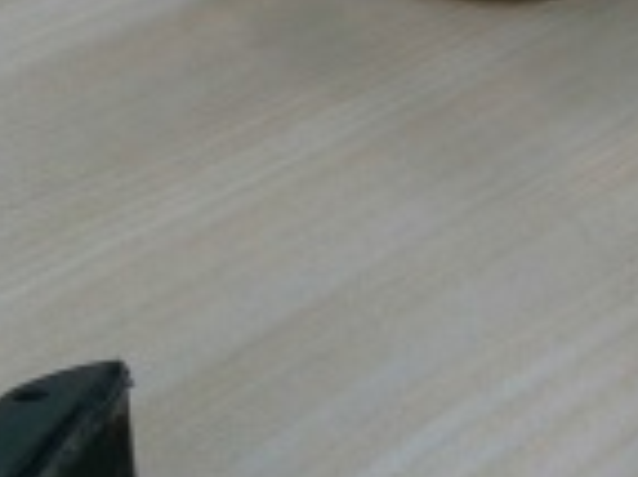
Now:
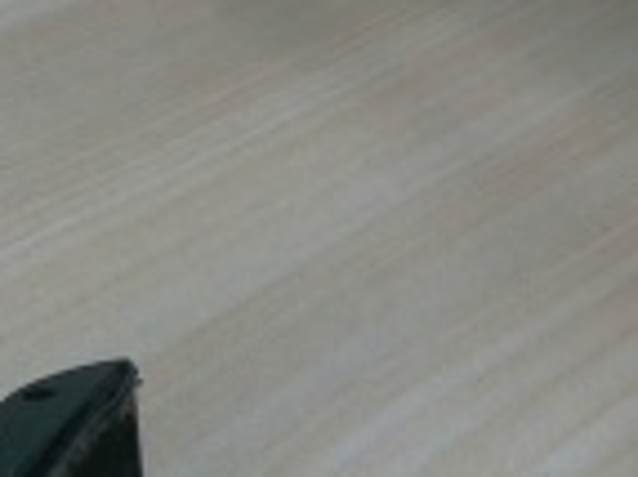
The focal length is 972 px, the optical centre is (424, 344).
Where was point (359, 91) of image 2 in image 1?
[390, 120]
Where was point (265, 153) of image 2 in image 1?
[299, 180]
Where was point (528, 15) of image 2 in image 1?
[557, 46]
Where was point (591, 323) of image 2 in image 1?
[618, 350]
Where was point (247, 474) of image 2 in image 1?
out of view
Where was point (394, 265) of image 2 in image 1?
[425, 291]
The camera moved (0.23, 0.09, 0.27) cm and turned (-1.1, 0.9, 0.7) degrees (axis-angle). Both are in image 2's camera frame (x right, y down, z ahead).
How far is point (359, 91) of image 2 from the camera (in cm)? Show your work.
In image 1: (390, 120)
Lens distortion: small
With the camera's turn undone = (390, 120) rotated by (1.1, -0.9, -0.7) degrees = (372, 101)
Disparity in x = 372 - 359 = 13 px
Pixels from centre = 372 - 424 = -52 px
Depth = (focal length * move right - pixels from centre * move ahead) / disparity = (972 * 0.23 - (-52) * 0.27) / 13 = (223.56 - (-14.04)) / 13 = 237.6 / 13 = 18.3 cm
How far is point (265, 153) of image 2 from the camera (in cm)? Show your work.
In image 1: (299, 180)
Lens distortion: small
With the camera's turn undone = (299, 180) rotated by (1.1, -0.9, -0.7) degrees = (281, 162)
Disparity in x = 281 - 265 = 16 px
Pixels from centre = 281 - 424 = -143 px
Depth = (focal length * move right - pixels from centre * move ahead) / disparity = (972 * 0.23 - (-143) * 0.27) / 16 = (223.56 - (-38.61)) / 16 = 262.17 / 16 = 16.4 cm
